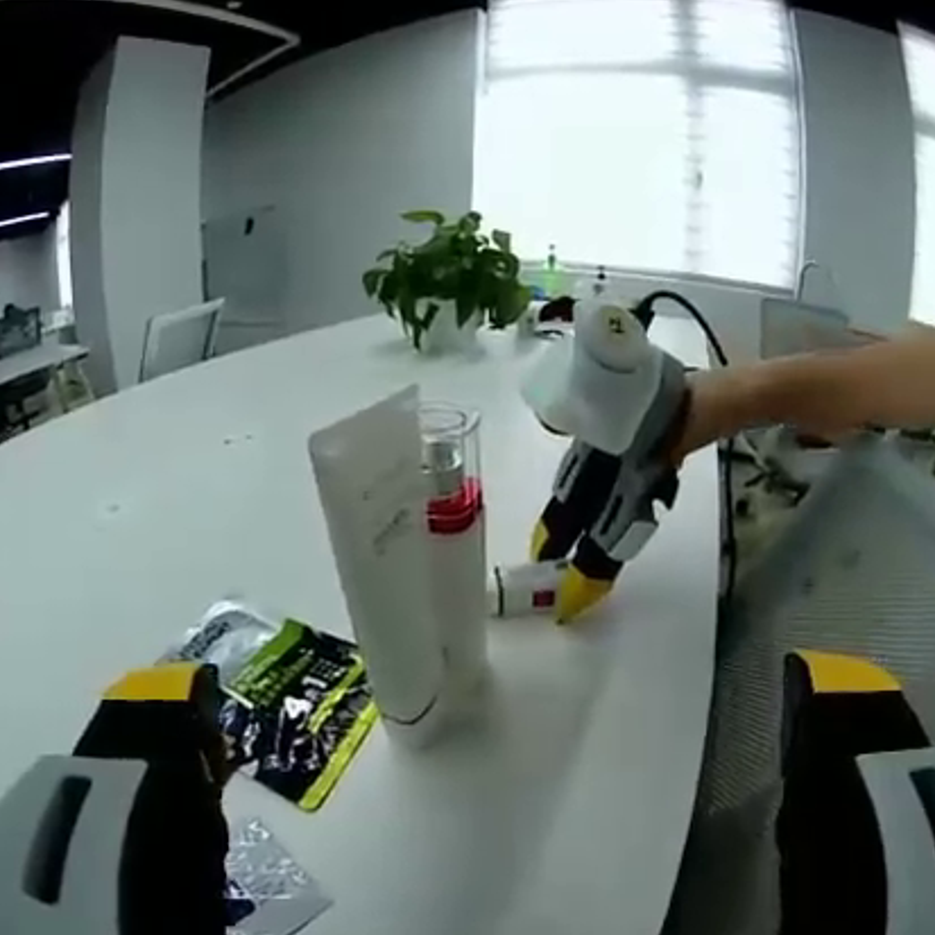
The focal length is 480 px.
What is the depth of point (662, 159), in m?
2.004
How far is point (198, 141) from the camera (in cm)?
207.3
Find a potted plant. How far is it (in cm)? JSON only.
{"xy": [447, 286], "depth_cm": 97.7}
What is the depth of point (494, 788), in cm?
19.7
